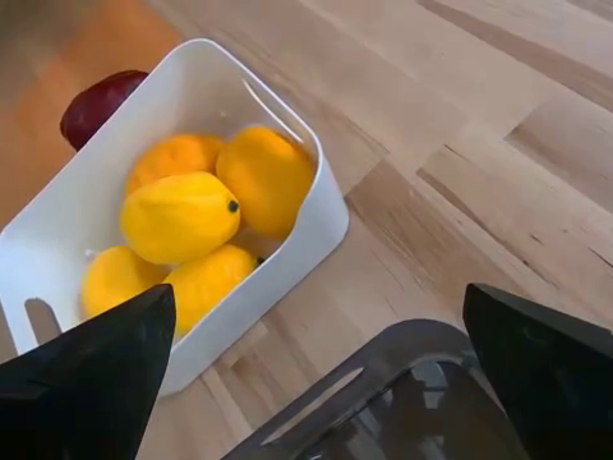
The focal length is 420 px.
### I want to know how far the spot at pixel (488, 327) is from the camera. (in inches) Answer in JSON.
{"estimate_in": 3.9}

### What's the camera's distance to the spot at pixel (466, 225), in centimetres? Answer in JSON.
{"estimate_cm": 23.7}

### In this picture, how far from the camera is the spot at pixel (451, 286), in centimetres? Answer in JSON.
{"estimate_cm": 23.0}

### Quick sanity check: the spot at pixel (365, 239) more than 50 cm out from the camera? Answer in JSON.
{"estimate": false}

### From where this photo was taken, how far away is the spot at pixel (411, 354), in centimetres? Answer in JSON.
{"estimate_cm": 22.6}

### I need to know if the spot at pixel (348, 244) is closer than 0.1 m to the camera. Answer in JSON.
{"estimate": false}

